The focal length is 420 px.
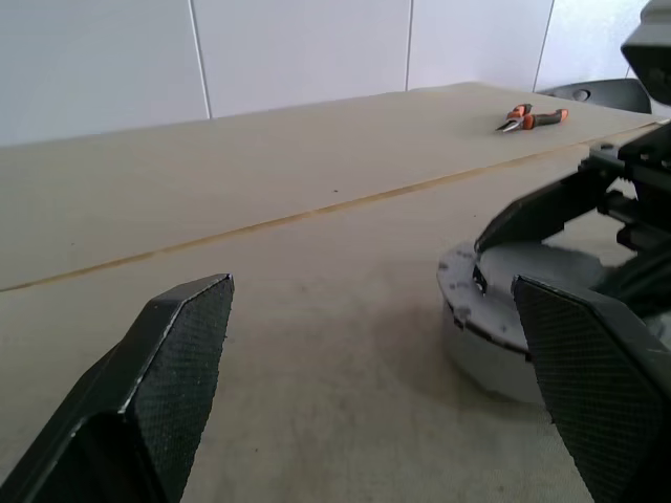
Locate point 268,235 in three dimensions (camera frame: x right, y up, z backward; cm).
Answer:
(-5.1, 1.4, -32.0)

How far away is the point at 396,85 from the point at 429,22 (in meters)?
0.13

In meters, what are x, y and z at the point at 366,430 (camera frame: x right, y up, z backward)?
(0.013, -0.074, -0.172)

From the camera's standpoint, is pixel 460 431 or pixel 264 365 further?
pixel 264 365

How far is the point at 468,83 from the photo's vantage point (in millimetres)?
865

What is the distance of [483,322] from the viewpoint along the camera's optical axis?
0.559 ft

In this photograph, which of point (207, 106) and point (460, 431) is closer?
point (460, 431)

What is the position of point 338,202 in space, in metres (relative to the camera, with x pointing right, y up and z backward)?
(0.002, 0.045, -0.371)

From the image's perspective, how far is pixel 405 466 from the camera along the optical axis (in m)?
0.16

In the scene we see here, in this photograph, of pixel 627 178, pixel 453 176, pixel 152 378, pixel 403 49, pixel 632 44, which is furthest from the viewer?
pixel 403 49

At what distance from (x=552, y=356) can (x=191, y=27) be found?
671 millimetres

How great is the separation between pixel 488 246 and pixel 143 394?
184mm

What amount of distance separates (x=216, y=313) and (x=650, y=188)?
191mm

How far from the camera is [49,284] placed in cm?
26.8

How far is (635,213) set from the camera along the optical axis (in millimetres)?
193

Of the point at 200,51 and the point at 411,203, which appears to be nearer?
the point at 411,203

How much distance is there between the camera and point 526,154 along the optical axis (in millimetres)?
482

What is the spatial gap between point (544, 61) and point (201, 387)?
1094 mm

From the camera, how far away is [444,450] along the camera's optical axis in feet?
0.54

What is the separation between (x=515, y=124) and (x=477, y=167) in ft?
0.59

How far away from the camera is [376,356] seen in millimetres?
208

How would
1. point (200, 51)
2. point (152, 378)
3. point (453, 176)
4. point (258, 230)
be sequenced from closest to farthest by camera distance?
point (152, 378), point (258, 230), point (453, 176), point (200, 51)

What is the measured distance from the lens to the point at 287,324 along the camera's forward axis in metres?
0.23
